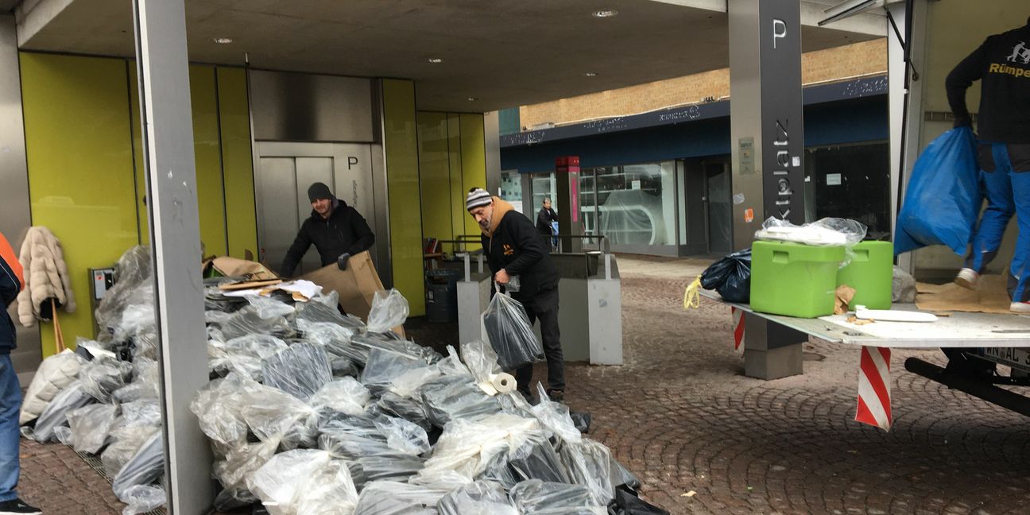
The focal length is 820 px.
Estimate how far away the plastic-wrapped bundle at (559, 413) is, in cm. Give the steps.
Opposite edges: (537, 384), (580, 441)
Actual size ≈ 40.6 cm
Size in the image = √((580 − 537)² + (441 − 384)²) = 71 px
Distance from the camera = focal length × actual size / size in the image = 820 × 40.6 / 71 = 468.9 cm
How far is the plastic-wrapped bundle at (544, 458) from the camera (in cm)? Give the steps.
Opposite edges: (508, 465), (564, 465)
Actual size ≈ 27.6 cm
Size in the image = 564 − 508 = 56 px
Distance from the camera = focal length × actual size / size in the image = 820 × 27.6 / 56 = 404.1 cm
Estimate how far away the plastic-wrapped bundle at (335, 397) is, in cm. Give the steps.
Opposite edges: (313, 394), (370, 403)
Actual size ≈ 32.0 cm
Size in the image = √((370 − 313)² + (403 − 394)²) = 58 px
Distance from the camera = focal length × actual size / size in the image = 820 × 32.0 / 58 = 452.4 cm
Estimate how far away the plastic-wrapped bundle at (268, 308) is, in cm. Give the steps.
Opposite edges: (248, 306), (294, 306)
Actual size ≈ 35.5 cm
Size in the image = 294 − 248 = 46 px
Distance from the camera = focal length × actual size / size in the image = 820 × 35.5 / 46 = 632.8 cm
